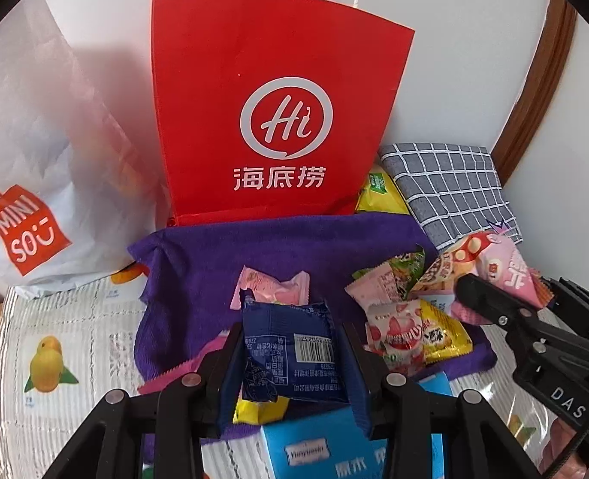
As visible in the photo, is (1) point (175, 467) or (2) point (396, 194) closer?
(1) point (175, 467)

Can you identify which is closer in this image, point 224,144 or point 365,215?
point 224,144

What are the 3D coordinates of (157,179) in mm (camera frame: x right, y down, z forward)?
(-166, -76, 287)

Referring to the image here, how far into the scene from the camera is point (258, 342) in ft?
0.32

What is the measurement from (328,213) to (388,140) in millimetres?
194

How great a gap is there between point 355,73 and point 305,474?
1.017ft

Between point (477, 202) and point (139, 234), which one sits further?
point (477, 202)

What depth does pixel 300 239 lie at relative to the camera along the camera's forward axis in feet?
1.05

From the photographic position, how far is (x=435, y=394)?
0.226 ft

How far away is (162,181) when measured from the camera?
0.31 meters

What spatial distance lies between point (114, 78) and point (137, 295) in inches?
9.82

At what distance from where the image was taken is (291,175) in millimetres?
271

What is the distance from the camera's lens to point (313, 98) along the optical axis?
211 millimetres

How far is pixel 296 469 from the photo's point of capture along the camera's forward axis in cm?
11.6

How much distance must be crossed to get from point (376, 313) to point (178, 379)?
0.19 metres

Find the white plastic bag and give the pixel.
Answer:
[27, 145]

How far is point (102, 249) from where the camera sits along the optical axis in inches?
8.42

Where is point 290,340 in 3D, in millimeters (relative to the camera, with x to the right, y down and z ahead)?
(-2, 40, 100)
